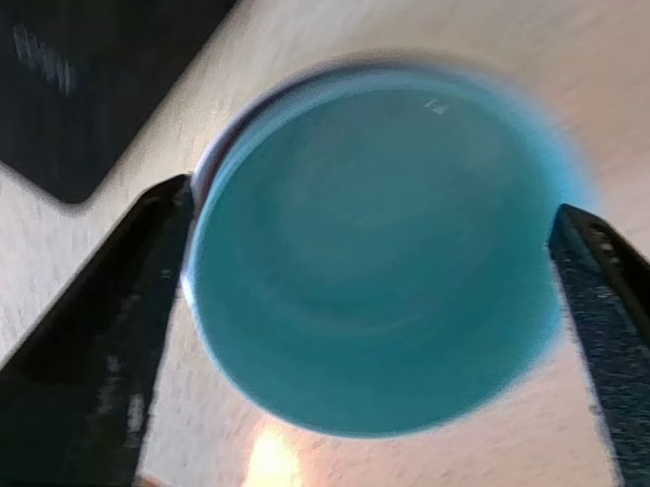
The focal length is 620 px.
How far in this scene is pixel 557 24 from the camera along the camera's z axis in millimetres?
211

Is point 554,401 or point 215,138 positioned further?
point 554,401

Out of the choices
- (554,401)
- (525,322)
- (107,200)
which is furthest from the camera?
(554,401)

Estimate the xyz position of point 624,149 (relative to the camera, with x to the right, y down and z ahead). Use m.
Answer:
(0.114, -0.036, 0.236)

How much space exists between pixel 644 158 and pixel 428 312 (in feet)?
0.360

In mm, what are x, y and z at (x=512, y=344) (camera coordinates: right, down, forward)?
(59, 32, 195)

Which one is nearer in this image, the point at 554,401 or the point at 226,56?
the point at 226,56

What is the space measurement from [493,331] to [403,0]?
11.3 cm

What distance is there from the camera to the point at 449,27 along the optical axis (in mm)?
210

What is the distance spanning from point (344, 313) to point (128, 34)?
0.381 feet

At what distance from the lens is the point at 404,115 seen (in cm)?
20.0

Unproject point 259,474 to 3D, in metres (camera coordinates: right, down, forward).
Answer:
(-0.032, 0.112, 0.300)

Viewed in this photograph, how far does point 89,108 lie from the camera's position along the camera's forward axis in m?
0.211

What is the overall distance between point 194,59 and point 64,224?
0.084 meters

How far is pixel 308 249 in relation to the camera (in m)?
0.198

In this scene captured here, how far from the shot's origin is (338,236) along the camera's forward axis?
0.653 feet

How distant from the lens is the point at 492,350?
0.198 metres

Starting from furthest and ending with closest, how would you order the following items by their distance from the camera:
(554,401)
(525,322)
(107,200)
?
(554,401) > (107,200) > (525,322)

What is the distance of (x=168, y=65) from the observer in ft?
0.681

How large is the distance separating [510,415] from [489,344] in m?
0.113

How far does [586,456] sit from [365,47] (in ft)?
0.761

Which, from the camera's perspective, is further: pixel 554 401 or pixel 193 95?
pixel 554 401

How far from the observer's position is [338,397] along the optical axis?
7.91 inches
